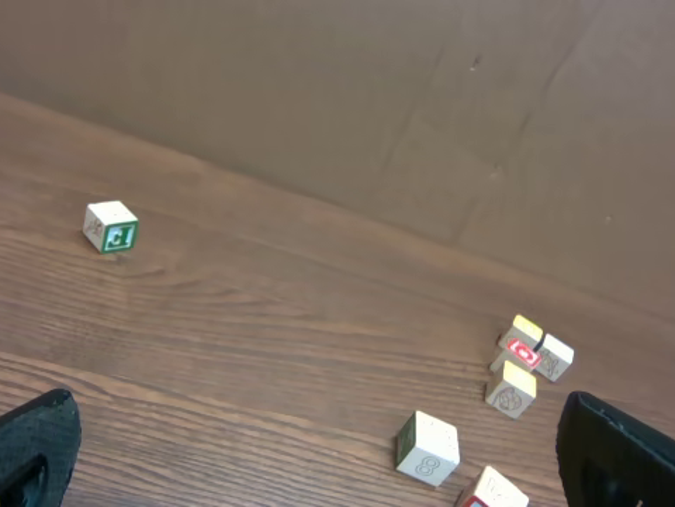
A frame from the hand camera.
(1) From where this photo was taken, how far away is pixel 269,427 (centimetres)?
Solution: 29.0 cm
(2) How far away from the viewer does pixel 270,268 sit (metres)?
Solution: 0.442 m
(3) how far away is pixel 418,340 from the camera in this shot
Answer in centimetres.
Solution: 44.1 cm
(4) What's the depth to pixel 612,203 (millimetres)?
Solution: 669 mm
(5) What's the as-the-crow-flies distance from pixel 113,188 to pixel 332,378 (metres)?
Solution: 0.290 m
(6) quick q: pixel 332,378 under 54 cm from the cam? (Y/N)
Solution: Y
